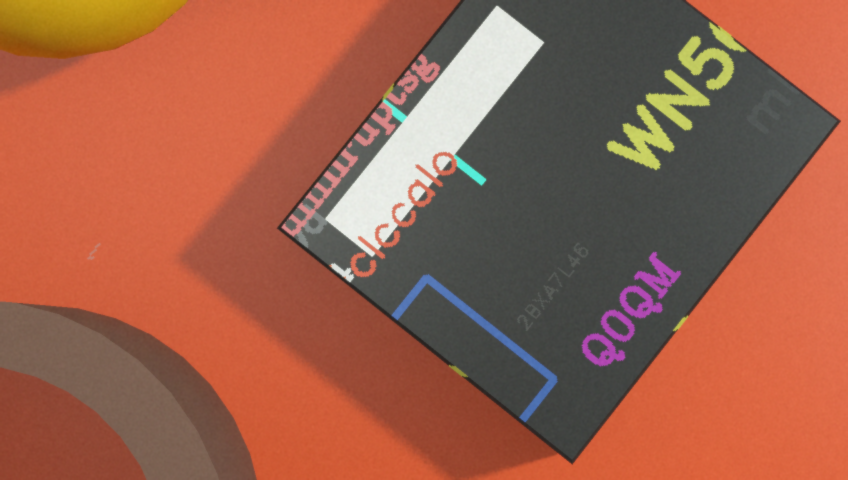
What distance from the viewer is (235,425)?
0.30 meters

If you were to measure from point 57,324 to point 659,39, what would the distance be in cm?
13.3

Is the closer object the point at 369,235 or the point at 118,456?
the point at 369,235

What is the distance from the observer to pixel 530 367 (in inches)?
11.01

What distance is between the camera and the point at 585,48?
284 mm

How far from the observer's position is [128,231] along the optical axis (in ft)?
1.01

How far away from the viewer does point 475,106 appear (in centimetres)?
28.4

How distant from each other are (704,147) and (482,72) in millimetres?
48

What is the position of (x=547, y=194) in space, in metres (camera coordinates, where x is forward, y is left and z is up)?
(0.282, -0.025, 0.009)

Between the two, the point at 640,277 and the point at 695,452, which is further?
the point at 695,452

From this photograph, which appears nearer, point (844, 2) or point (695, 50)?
point (695, 50)

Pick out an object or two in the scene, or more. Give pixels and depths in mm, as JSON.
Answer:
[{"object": "box", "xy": [558, 194], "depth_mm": 282}]

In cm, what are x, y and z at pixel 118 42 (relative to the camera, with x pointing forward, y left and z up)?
(28.0, 6.2, 4.0)

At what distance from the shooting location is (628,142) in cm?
28.3

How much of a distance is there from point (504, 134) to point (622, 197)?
2.7 cm

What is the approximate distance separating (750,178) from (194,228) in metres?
0.12

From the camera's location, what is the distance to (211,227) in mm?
309

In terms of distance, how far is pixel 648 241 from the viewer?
0.924ft
